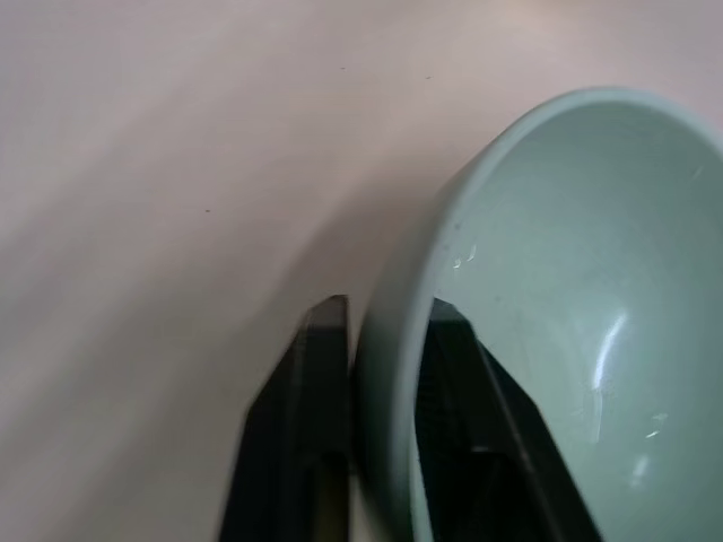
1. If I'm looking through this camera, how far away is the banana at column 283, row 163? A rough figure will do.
This photo doesn't show any banana.
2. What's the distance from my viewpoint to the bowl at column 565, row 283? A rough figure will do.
~13cm
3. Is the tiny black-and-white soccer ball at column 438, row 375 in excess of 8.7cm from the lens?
I can't tell, because I don't see any tiny black-and-white soccer ball.
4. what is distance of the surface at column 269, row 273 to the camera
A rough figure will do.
~13cm
